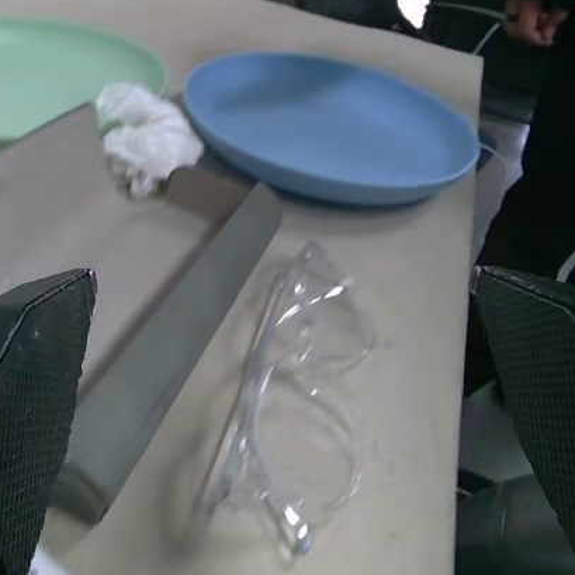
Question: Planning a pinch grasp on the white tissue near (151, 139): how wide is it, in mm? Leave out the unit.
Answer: 48

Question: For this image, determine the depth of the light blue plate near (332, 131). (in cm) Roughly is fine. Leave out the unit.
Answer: 39

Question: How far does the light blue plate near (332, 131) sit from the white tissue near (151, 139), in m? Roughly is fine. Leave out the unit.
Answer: 0.15

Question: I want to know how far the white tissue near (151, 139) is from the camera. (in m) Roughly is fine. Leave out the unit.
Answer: 0.29

